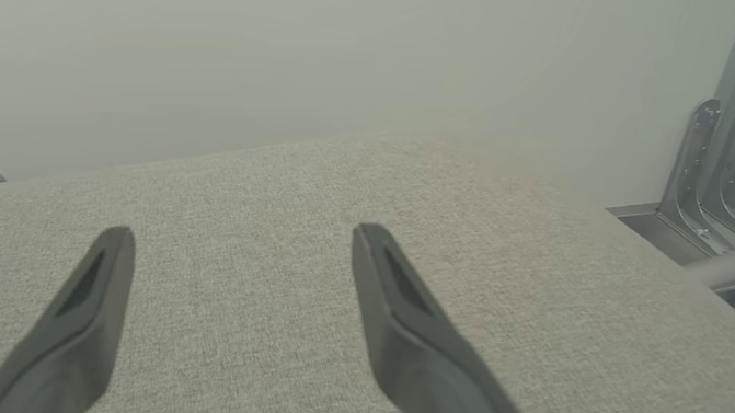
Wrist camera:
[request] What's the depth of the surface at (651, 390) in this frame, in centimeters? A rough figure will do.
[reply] 23 centimeters from the camera.
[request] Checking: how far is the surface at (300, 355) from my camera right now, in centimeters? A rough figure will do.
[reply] Looks like 22 centimeters.
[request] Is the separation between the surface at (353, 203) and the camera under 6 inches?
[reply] No
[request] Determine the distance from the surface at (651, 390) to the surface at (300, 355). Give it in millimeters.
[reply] It comes to 129 millimeters.
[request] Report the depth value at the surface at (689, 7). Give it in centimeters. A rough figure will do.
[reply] 75 centimeters from the camera.
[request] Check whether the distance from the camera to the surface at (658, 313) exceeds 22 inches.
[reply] No
